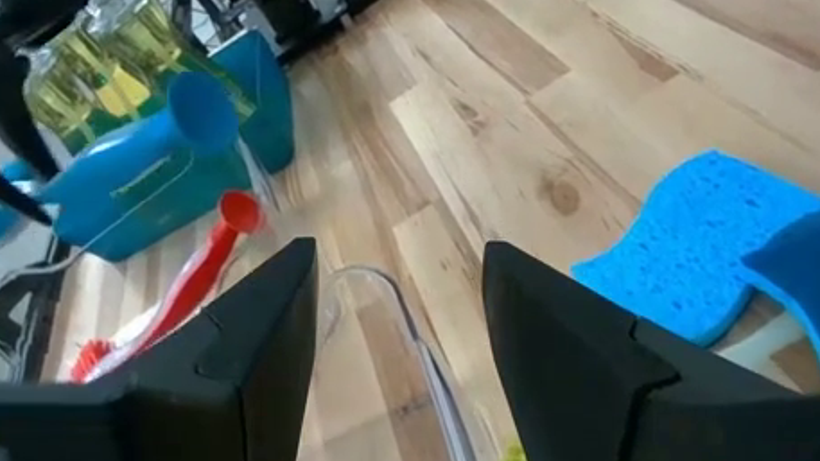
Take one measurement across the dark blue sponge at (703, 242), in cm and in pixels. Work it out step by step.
Actual size ≈ 6.7 cm
Edge pixels: (651, 194), (747, 282)
Size in pixels = √((747 - 651)² + (282 - 194)²) = 130 px
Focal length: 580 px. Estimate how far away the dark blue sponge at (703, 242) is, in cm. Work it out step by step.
Distance = focal length · actual size / size in pixels = 580 · 6.7 / 130 = 29.9 cm
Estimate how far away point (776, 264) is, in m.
0.247
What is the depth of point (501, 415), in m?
0.297
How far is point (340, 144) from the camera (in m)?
0.542
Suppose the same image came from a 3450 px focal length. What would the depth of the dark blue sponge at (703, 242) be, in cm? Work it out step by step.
Distance = focal length · actual size / size in pixels = 3450 · 6.7 / 130 = 177.8 cm
